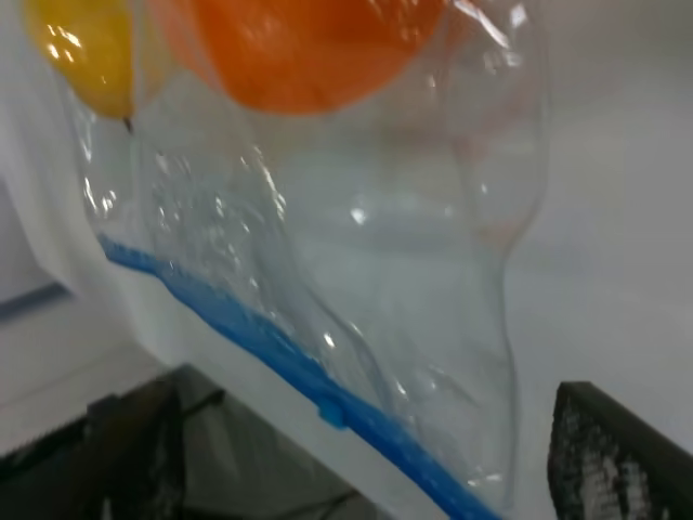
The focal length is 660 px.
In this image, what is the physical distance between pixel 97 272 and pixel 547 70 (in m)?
0.526

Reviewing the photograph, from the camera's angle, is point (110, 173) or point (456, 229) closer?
point (456, 229)

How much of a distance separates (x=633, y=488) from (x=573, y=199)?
108 millimetres

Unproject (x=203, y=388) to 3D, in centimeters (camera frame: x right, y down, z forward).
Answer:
(-11.1, 9.7, 50.3)

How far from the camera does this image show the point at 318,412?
351 mm

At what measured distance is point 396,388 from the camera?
0.289 meters

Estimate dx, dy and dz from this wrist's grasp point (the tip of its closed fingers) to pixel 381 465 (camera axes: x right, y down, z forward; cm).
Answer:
(1.4, 7.0, 20.5)

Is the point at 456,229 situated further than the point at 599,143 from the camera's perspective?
Yes

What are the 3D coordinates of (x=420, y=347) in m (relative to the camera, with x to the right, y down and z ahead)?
(0.029, 0.034, 0.263)

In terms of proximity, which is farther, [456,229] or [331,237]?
[331,237]

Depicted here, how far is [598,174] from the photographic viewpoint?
17.2 centimetres

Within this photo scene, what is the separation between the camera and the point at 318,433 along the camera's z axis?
36.7cm

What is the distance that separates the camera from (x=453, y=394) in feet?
0.849

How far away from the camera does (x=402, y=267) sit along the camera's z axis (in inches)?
9.90

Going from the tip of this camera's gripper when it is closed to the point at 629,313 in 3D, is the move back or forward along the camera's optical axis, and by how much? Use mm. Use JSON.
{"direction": "forward", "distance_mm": 61}

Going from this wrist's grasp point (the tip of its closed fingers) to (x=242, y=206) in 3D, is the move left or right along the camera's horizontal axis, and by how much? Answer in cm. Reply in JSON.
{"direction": "left", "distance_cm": 5.6}

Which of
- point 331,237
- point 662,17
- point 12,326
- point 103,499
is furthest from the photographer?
point 12,326

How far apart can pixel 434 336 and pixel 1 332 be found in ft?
4.073

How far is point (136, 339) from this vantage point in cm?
59.7

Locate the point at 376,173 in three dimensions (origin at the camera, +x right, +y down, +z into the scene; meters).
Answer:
(0.010, -0.032, 0.241)

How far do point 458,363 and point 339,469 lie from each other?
14.6 centimetres

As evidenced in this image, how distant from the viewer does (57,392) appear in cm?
141.5

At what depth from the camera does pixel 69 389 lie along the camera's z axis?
1.433m

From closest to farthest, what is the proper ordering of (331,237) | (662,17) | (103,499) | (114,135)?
(103,499) → (662,17) → (331,237) → (114,135)

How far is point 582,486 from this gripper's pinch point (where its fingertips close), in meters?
0.039

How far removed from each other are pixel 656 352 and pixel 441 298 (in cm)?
8.0

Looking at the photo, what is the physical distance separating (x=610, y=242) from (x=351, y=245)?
118 mm
